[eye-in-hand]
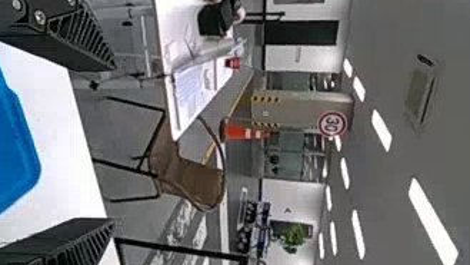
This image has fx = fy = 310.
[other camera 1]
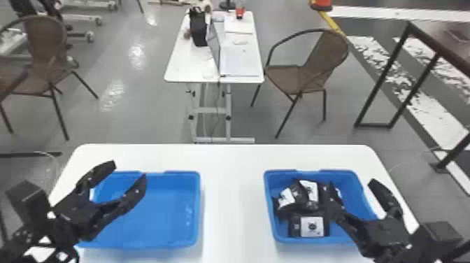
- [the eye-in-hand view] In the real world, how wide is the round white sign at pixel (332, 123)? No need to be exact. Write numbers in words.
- Forty-four centimetres.
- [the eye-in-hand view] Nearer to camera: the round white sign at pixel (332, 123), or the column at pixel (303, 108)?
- The round white sign.
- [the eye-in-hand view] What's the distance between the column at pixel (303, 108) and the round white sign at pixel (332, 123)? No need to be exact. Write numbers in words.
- Three hundred thirty-four centimetres.
